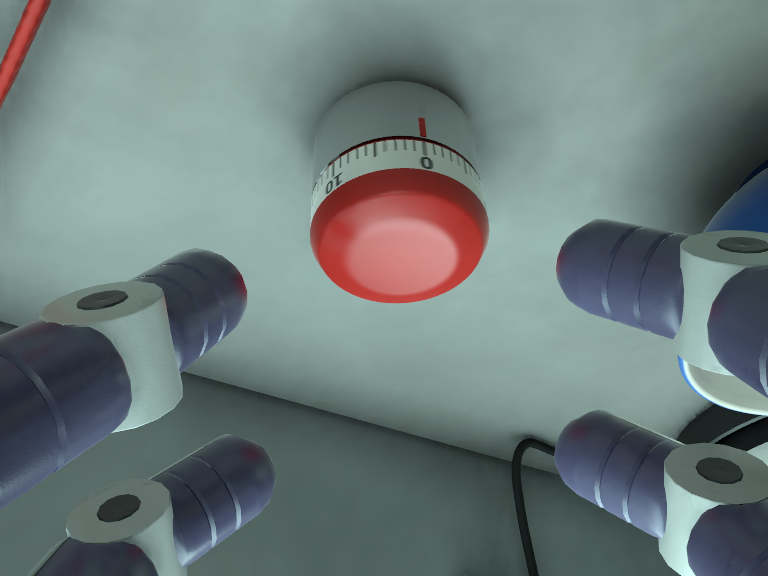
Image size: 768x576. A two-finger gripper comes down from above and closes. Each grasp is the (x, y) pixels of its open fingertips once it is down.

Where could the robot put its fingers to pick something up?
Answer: [[281, 202], [510, 186]]

